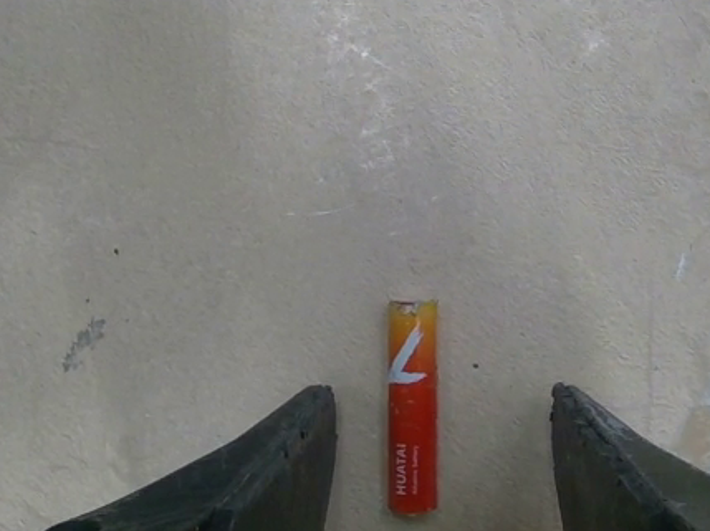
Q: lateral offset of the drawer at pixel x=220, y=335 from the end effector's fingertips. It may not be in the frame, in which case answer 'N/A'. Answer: N/A
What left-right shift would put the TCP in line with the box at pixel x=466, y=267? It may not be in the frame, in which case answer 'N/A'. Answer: N/A
